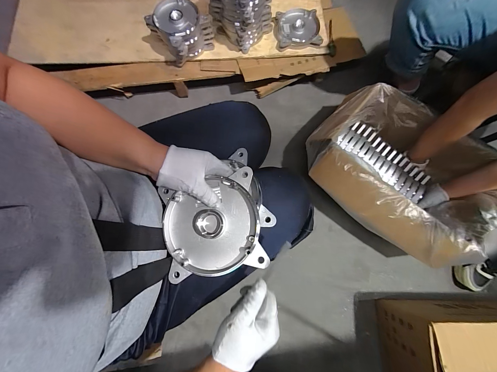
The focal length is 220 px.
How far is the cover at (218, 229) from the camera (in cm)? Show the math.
Edge pixels: (163, 235), (275, 215)
Real size: about 16.4 cm
Size in pixels = sqrt((275 - 163)^2 + (235 - 215)^2) = 114 px
Depth = focal length * real size / size in pixels = 220 * 16.4 / 114 = 31.6 cm
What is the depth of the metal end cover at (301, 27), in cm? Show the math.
Edge pixels: (273, 29), (319, 29)
Real size: about 15.5 cm
Size in pixels = 319 - 273 = 46 px
Depth = focal length * real size / size in pixels = 220 * 15.5 / 46 = 74.1 cm
